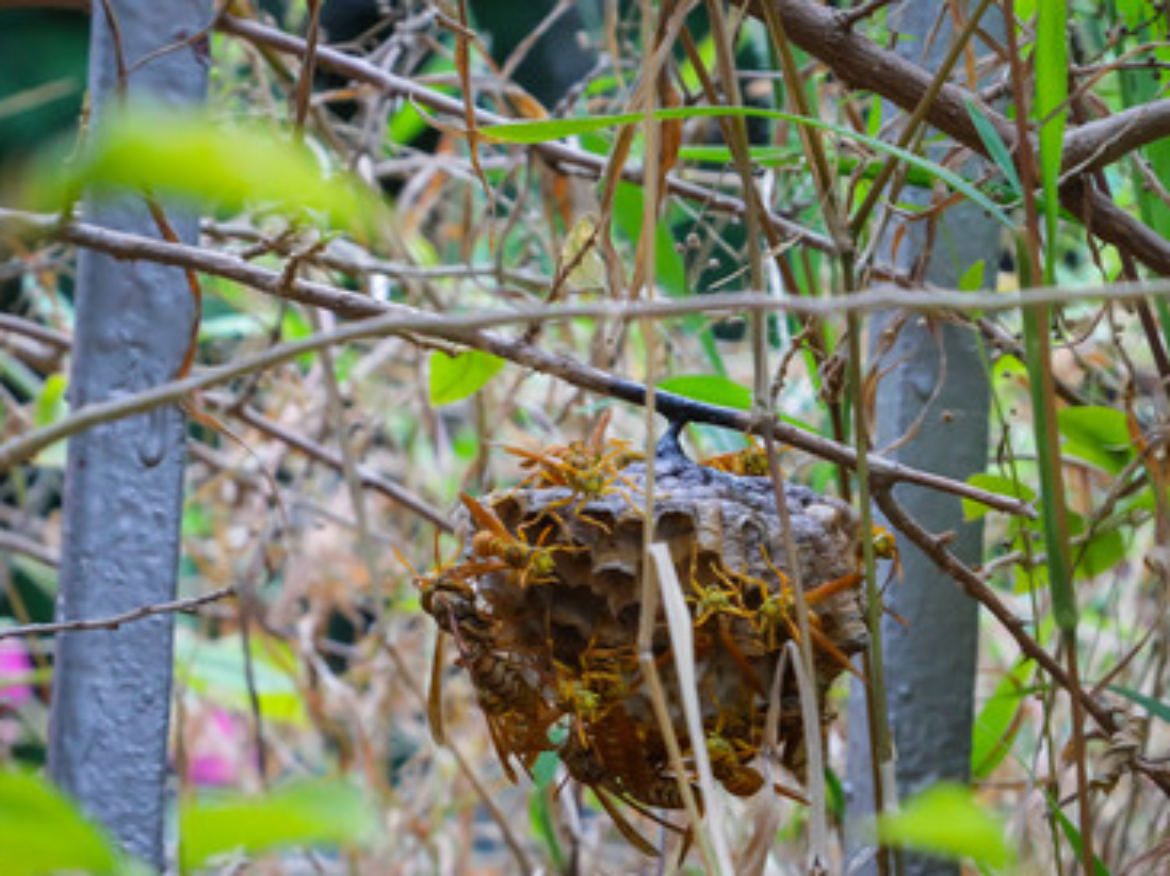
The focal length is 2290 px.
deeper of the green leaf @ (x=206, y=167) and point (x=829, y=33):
Point (x=829, y=33).
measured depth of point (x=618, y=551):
0.471 m.
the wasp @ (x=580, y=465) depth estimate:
0.487 m.
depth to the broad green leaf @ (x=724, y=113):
0.461 m.
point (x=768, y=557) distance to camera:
0.475 m.
